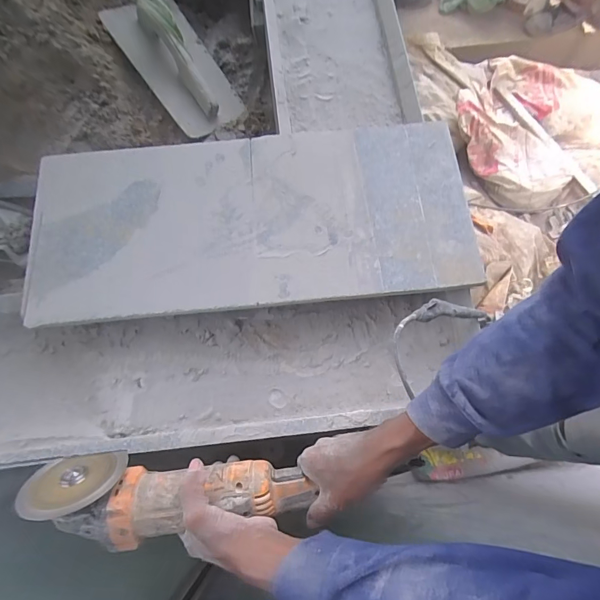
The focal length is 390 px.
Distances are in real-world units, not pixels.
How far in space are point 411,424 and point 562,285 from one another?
18.3cm

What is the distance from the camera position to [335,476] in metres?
0.41

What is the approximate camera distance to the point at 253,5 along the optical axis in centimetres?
74.0

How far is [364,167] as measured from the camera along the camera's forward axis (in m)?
0.55

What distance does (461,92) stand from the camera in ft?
4.56

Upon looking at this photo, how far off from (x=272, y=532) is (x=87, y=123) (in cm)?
69.8

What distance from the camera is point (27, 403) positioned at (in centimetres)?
51.7

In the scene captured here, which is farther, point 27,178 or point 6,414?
point 27,178

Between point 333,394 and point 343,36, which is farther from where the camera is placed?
point 343,36

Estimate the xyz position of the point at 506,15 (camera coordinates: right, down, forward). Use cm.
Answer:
(94.5, -130.3, 176.5)

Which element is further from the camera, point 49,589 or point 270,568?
point 49,589

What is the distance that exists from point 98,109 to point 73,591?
0.75 metres

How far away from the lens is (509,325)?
348 millimetres

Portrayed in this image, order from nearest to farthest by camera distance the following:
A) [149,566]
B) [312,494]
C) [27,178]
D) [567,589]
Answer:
[567,589], [312,494], [149,566], [27,178]

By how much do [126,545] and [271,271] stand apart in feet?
1.14

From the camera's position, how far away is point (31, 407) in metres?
0.52

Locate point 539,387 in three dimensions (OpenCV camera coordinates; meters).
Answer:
(0.205, 0.075, 0.331)

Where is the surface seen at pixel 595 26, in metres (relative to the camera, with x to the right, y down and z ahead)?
(1.308, -1.211, 1.708)

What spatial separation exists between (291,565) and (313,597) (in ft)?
0.11

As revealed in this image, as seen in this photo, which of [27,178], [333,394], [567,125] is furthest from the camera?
[567,125]

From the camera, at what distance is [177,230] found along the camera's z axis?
0.52 metres

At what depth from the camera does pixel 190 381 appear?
20.52 inches

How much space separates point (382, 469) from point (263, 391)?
191 millimetres
